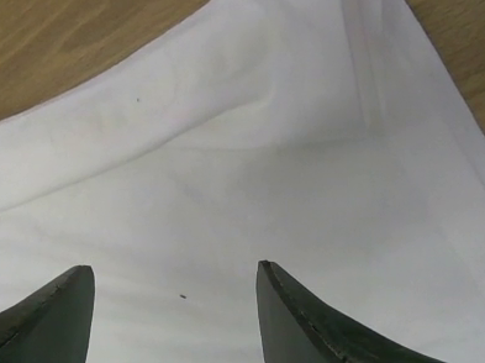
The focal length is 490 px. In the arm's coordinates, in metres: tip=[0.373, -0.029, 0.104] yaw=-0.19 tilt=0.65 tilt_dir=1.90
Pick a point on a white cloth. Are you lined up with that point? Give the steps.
White cloth: at (201, 195)
Where the gripper would land if lowered straight down: (239, 205)
Gap right in the image ≈ -0.018 m
Gap up in the image ≈ 0.003 m
Image right, in the arm's axes = (cos(yaw), sin(yaw)) = (cos(-0.19), sin(-0.19)) = (0.982, -0.189)
Image up, in the arm's axes = (-sin(yaw), cos(yaw)) = (0.189, 0.982)
Move = gap right * image right + gap up * image up = -0.018 * (0.982, -0.189) + 0.003 * (0.189, 0.982) = (-0.017, 0.006) m
Target = tip + move = (0.373, -0.029) + (-0.017, 0.006) = (0.356, -0.023) m
Distance to move = sqrt((-0.017)^2 + 0.006^2) = 0.018 m
Lined up (within 0.02 m)? 0.018 < 0.02, so yes
